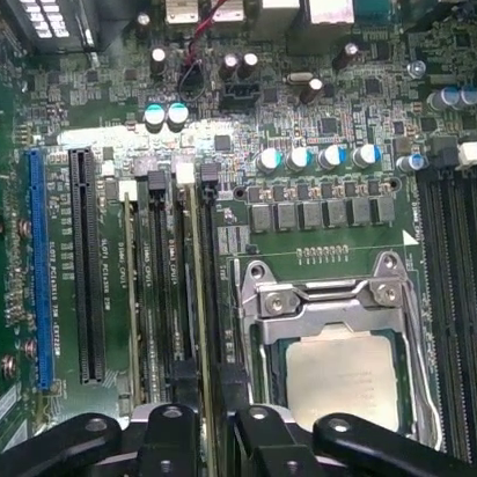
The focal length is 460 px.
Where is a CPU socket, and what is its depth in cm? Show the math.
Position in the image: (336, 352)
Edge pixels: (245, 360), (424, 347)
Size in pixels = √((424 - 245)² + (360 - 347)²) = 179 px
Real size ≈ 7.3 cm
Depth = focal length · real size / size in pixels = 460 · 7.3 / 179 = 18.8 cm
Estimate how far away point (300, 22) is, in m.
0.18
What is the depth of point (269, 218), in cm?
18.7
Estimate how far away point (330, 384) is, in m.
0.18
